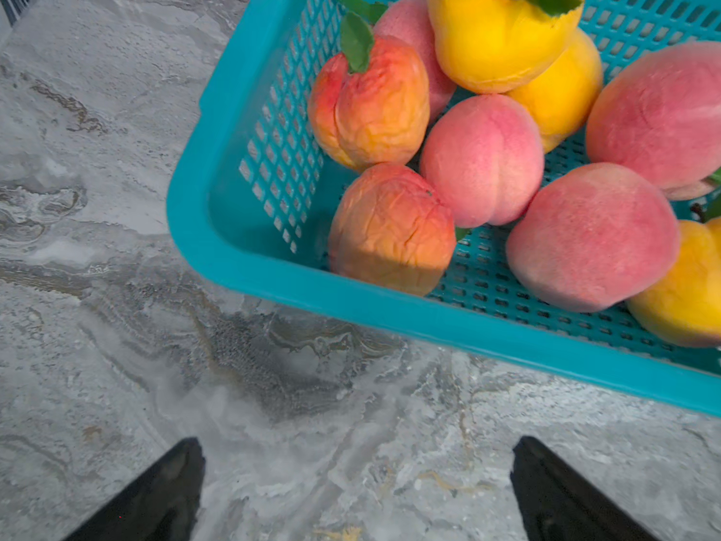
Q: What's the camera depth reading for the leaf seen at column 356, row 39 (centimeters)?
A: 16.9cm.
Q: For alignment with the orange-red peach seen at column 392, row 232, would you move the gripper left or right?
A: Right.
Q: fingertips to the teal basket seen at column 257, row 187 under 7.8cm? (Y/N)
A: N.
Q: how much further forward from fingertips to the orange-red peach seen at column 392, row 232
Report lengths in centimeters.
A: 8.9cm.
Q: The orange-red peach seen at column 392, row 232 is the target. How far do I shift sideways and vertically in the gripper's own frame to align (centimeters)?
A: Right: 1.5cm; up: 3.3cm.
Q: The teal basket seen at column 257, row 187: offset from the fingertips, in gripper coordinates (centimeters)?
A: Left: 4.9cm; up: 5.2cm; forward: 9.4cm.
